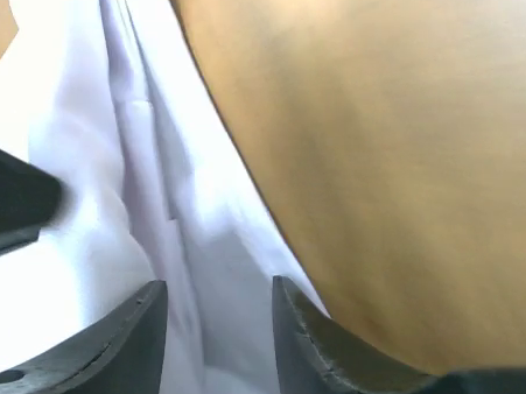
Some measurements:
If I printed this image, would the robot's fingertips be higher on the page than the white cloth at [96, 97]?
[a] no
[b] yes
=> [a] no
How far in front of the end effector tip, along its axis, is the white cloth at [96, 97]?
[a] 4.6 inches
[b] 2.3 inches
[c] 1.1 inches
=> [b] 2.3 inches
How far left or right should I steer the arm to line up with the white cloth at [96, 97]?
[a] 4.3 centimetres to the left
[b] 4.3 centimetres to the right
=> [a] 4.3 centimetres to the left
